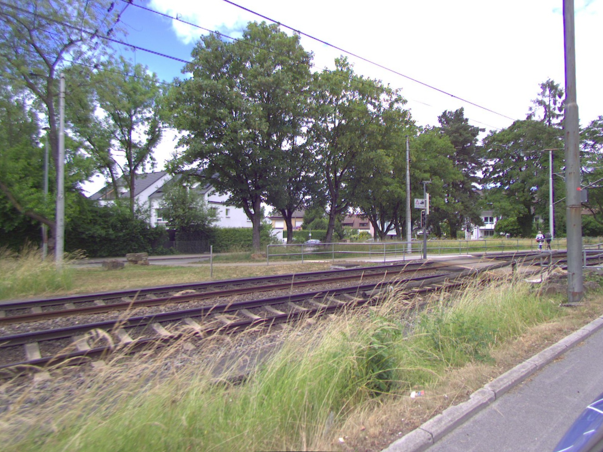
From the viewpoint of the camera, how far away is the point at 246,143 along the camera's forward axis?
19.4 meters

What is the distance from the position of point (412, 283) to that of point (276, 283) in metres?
4.59

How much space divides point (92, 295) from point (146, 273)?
5.45m

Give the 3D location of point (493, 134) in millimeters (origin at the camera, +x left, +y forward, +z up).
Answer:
(-25230, 49354, 11622)

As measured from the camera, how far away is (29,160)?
917 inches

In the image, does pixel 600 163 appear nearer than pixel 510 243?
No

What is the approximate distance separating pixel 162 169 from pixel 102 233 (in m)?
11.3

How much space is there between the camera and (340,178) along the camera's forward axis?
31.1m

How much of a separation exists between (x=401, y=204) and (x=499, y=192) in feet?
61.3

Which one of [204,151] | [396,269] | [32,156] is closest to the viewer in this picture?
[396,269]

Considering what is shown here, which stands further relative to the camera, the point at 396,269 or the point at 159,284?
the point at 396,269

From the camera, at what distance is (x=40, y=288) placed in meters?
10.9

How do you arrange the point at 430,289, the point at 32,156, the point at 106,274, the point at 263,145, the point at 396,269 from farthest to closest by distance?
the point at 32,156, the point at 263,145, the point at 396,269, the point at 106,274, the point at 430,289

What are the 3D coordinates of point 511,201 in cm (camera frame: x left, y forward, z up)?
(-2464, 4411, 273)

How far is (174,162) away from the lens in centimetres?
2090

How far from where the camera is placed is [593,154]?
44.6 metres

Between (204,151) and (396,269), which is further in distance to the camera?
(204,151)

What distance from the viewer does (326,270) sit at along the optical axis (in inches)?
574

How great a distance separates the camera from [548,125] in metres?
44.9

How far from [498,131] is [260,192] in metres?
40.9

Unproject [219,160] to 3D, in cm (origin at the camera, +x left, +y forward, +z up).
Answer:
(436, 1989, 338)

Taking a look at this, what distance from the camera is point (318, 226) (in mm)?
74722

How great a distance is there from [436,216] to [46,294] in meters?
45.8
